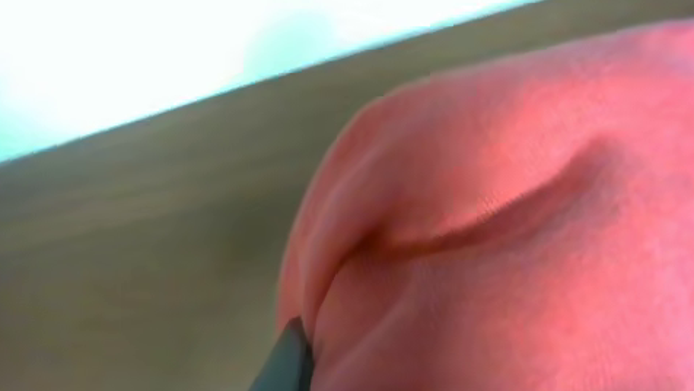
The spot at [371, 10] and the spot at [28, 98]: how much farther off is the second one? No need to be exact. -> Approximately 4 inches.
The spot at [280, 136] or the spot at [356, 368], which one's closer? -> The spot at [356, 368].
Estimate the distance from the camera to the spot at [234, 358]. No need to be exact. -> Approximately 17 inches.
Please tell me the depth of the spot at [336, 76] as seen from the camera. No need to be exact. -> Approximately 20 inches.
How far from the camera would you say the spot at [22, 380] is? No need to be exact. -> Approximately 20 inches.
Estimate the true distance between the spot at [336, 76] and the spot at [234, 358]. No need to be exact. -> Approximately 12 inches.
